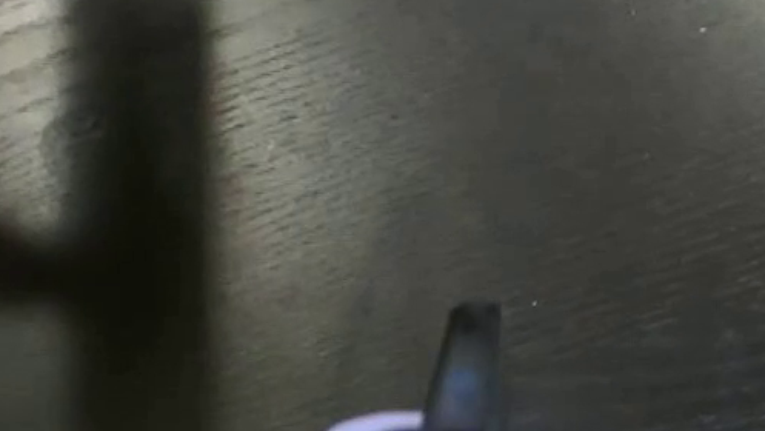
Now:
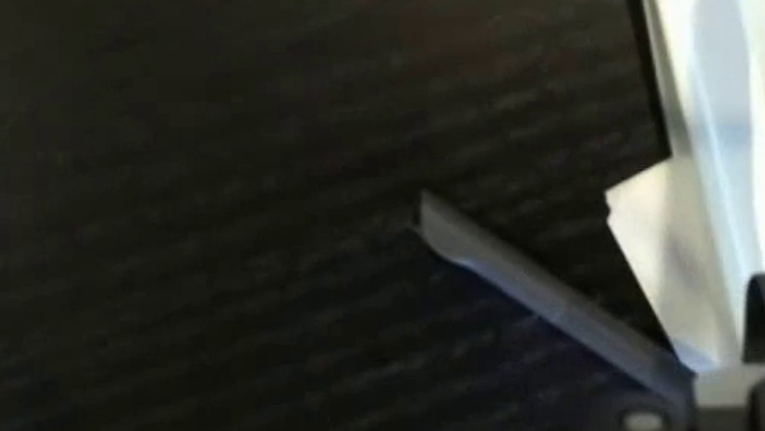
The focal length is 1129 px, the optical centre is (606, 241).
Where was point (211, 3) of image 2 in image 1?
out of view
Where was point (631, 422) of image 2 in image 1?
on the gripper
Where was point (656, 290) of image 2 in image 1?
out of view
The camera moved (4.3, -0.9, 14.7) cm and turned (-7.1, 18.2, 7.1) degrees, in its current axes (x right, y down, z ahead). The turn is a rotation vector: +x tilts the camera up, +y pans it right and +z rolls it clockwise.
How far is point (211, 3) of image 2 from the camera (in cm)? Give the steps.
Match in image 1: out of view, so can't triangulate
Estimated depth ≈ 21.9 cm
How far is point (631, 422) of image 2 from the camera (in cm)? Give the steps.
Match in image 1: it moves with the camera, so can't triangulate
Estimated depth ≈ 12.0 cm
